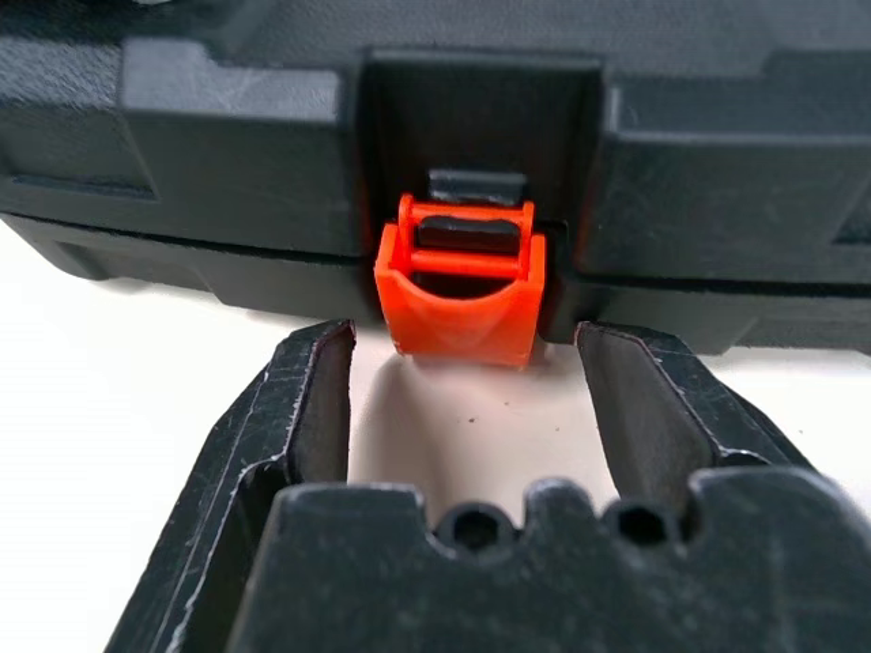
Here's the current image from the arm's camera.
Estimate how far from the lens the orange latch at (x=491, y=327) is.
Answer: ~3.8 inches.
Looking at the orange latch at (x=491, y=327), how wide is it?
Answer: ~1.1 inches.
